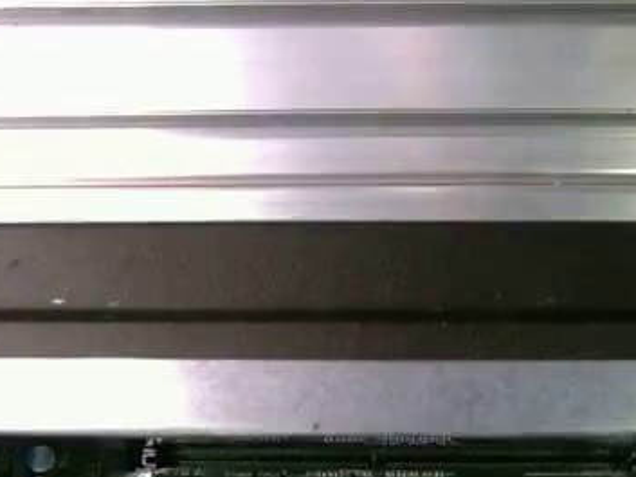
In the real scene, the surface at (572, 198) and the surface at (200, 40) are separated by 0.138 m, point to point.
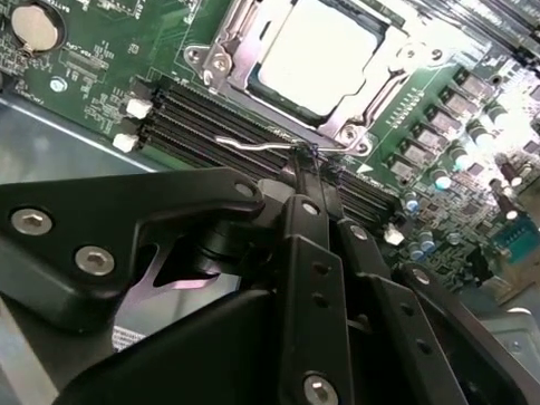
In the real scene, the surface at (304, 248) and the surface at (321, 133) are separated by 0.129 m, point to point.
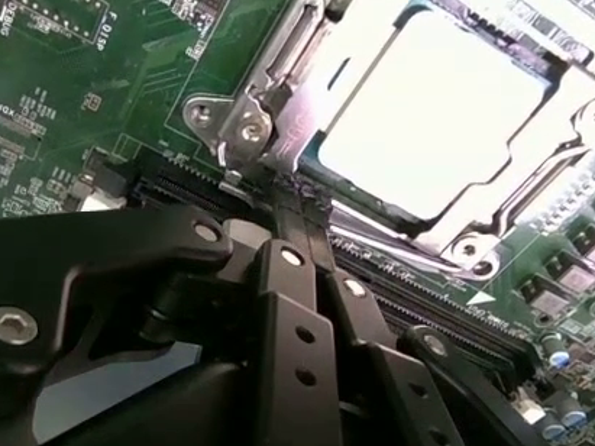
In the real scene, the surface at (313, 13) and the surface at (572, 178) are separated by 0.084 m, point to point.
